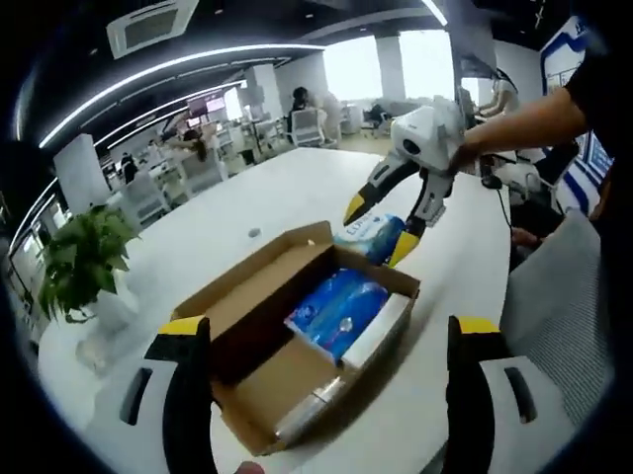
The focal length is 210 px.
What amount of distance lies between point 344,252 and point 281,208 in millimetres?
365

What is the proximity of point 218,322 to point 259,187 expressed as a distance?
25.81 inches

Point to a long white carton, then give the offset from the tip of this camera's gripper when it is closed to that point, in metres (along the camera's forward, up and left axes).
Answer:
[377,336], offset (0.100, -0.079, -0.065)

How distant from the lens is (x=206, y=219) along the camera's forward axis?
67.2cm

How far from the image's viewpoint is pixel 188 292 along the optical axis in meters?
0.398

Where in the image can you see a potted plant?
(82, 261)

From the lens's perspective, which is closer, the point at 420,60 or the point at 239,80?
the point at 420,60

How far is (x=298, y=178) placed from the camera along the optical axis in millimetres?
833

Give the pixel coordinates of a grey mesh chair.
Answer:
[559, 296]

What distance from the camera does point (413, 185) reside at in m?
0.653

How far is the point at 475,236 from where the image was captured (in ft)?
1.351

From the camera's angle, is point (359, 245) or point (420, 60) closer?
point (359, 245)

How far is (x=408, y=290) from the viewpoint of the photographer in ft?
0.889

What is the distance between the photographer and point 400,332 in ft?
0.896

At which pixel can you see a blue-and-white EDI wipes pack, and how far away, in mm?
[379, 234], 382 mm

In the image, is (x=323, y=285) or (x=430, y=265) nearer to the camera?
(x=323, y=285)

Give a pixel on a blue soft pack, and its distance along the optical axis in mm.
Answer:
(338, 308), 273 mm

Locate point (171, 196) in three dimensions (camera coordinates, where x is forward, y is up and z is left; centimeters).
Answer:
(219.6, 43.3, 202.3)

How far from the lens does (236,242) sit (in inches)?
20.92

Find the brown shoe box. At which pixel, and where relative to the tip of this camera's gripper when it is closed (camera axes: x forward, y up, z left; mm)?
(259,390), offset (101, -184, 92)

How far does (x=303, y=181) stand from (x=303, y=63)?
6197 mm

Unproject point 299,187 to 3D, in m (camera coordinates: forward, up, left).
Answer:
(0.754, 0.153, 0.095)

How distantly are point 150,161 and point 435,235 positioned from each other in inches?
244.96
